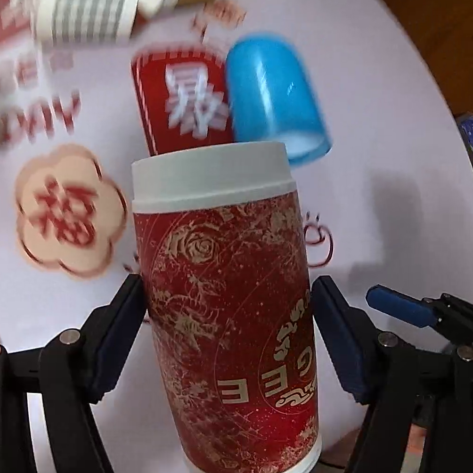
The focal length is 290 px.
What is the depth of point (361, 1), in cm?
40.2
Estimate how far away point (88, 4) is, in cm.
16.6
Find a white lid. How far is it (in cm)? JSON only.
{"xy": [213, 177], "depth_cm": 9.4}
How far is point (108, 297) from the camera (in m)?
0.169
